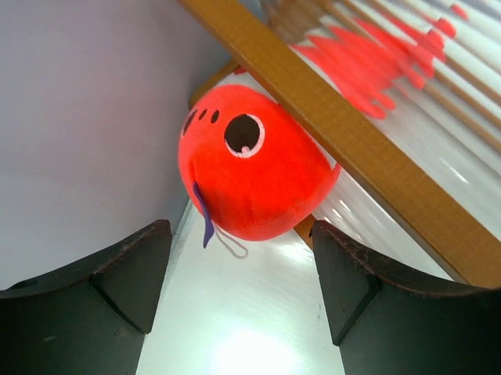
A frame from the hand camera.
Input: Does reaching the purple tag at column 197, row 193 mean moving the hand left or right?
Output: left
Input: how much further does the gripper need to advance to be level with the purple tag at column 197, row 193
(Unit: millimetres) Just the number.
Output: 30
